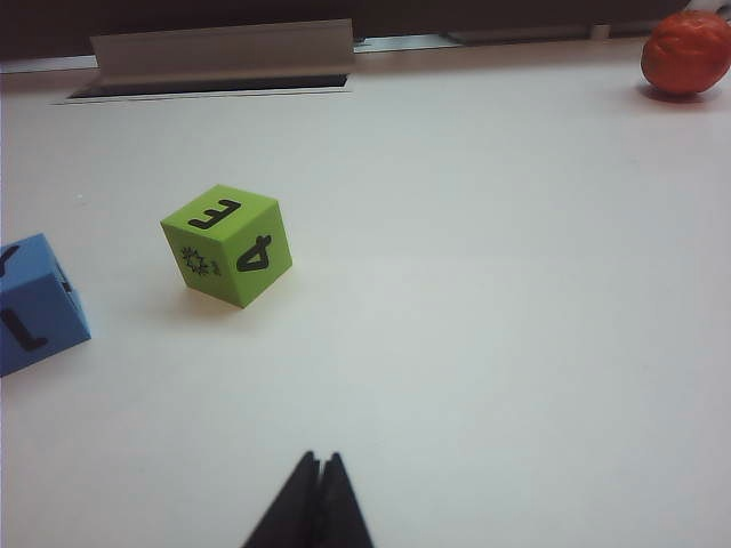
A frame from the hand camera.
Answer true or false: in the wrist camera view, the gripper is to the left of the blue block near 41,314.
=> false
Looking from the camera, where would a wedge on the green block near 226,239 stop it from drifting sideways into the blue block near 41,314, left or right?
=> left
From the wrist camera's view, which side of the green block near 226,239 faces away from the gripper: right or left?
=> left
